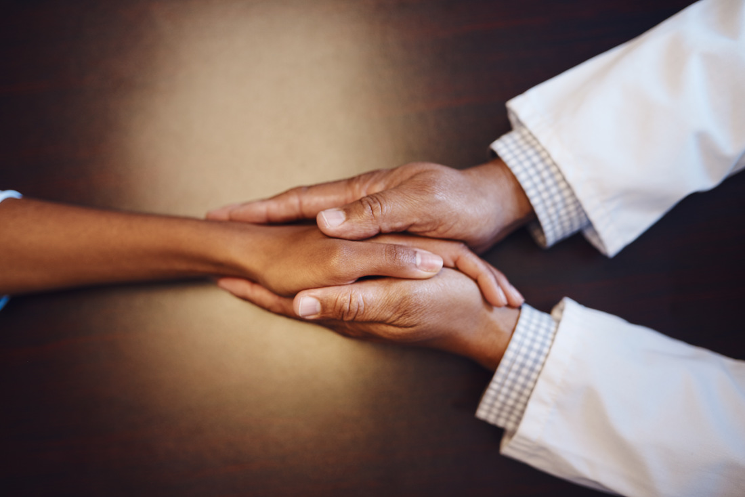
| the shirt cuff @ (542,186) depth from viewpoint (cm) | 30 |
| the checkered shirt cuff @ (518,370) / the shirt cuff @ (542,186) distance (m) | 0.11 |
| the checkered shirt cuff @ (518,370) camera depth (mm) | 291 |
